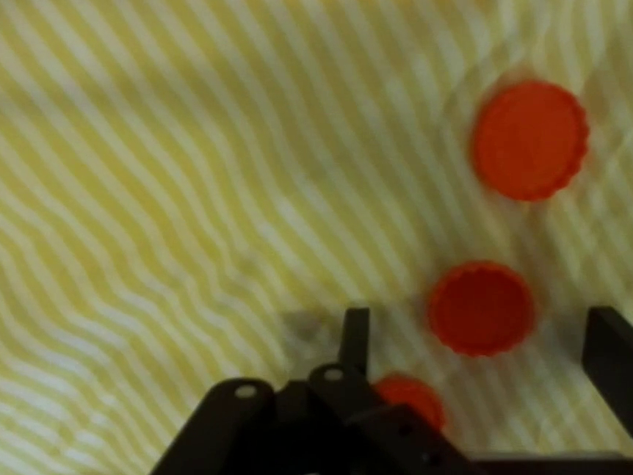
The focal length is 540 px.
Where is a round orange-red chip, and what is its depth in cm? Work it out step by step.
Position in the image: (532, 129)
Endpoints: (512, 198), (548, 82)
Apparent size = √((548 − 512)² + (198 − 82)²) = 121 px
True size ≈ 3.0 cm
Distance = focal length × true size / apparent size = 540 × 3.0 / 121 = 13.4 cm
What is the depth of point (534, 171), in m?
0.142
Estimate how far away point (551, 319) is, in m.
0.157
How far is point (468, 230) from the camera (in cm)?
14.9
